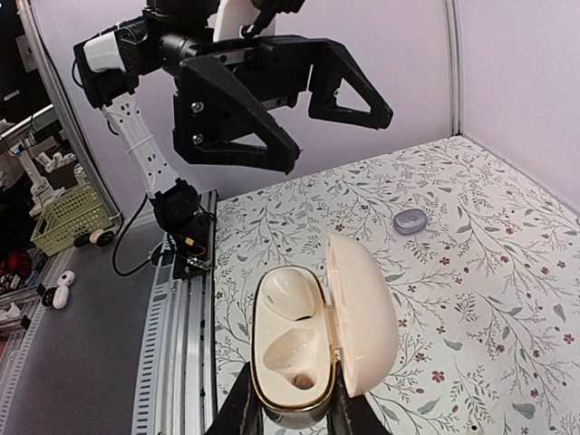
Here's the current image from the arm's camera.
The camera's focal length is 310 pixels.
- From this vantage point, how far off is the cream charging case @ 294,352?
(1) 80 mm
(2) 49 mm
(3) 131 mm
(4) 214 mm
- 1
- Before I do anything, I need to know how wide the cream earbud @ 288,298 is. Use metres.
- 0.014 m
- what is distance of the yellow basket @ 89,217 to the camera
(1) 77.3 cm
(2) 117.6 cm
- 1
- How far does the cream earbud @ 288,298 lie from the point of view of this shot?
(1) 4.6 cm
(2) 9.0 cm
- 2
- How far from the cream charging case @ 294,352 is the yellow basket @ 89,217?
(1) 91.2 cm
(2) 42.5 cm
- 1
